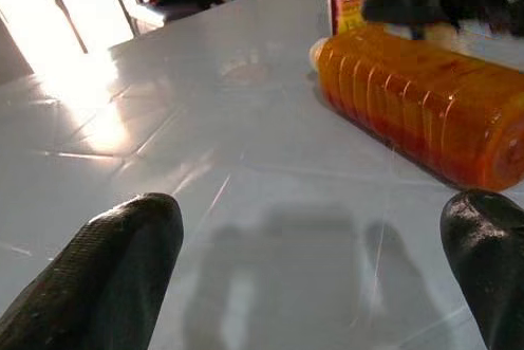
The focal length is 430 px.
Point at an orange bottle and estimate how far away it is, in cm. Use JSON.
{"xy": [436, 107], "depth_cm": 23.2}
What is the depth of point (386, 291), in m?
0.197
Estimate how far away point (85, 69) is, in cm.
66.5
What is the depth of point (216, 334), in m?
0.201
